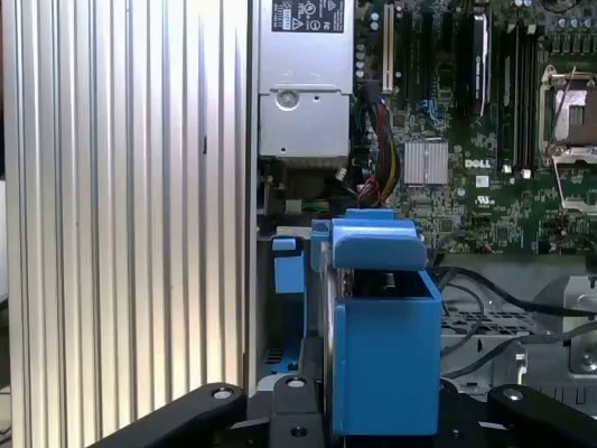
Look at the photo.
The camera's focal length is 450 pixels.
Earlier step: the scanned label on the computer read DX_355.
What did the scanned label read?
The scanned label read DX_355.
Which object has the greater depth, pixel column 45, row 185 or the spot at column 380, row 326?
pixel column 45, row 185
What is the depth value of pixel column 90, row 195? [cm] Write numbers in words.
forty-seven centimetres
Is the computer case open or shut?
Open, with its insides exposed
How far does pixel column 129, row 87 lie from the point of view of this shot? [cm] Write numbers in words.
forty-seven centimetres
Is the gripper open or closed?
The gripper looks closed or nearly closed, with its blue fingers close together.
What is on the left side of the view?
A ridged, silvery metal surface
